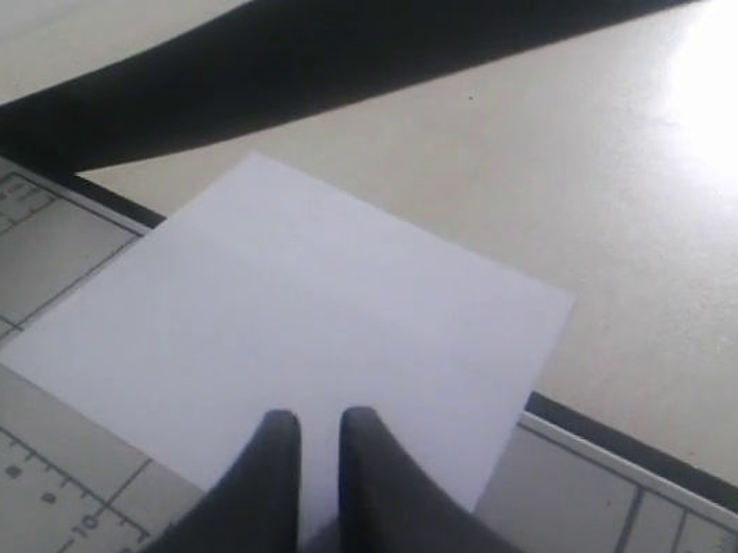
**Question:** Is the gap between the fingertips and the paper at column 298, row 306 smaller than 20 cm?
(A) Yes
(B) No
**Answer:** (A)

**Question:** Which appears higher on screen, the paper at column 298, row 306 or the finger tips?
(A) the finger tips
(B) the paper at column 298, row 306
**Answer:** (B)

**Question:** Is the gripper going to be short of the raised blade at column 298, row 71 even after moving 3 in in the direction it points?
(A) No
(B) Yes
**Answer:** (A)

